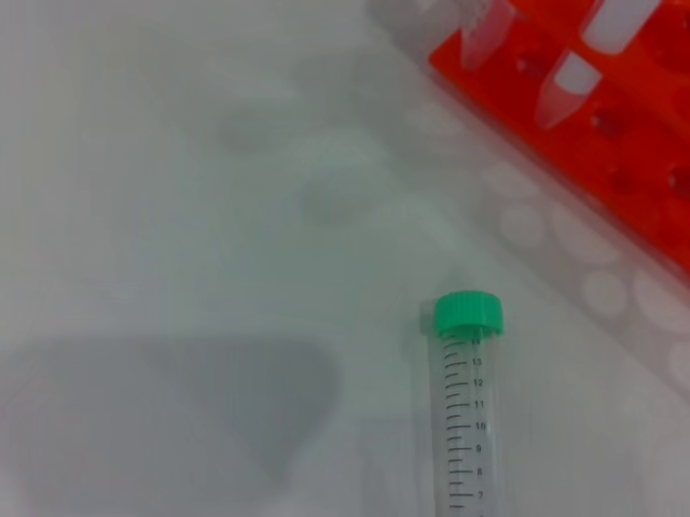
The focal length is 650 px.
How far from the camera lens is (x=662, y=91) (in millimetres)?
200

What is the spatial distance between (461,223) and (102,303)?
12.3 cm

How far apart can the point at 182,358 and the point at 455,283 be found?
3.68 inches

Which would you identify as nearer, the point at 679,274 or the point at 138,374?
the point at 138,374

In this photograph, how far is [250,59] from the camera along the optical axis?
0.810 feet

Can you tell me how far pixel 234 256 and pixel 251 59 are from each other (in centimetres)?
8.0

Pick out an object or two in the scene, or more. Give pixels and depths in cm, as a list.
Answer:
- rack [637, 161]: 24.5 cm
- tube [469, 420]: 19.4 cm

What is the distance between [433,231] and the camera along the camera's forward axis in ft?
0.76

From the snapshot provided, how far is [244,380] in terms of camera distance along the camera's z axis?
20.3 centimetres

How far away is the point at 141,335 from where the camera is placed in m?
0.20

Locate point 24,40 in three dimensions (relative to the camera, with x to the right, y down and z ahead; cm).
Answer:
(-11.2, -7.9, 23.6)

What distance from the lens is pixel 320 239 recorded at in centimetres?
22.4

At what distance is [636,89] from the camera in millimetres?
199

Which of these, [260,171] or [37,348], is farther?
[260,171]

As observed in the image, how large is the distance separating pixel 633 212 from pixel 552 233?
0.097 ft

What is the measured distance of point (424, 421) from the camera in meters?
0.21

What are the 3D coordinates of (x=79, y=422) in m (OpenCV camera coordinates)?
(-0.075, 0.047, 0.192)
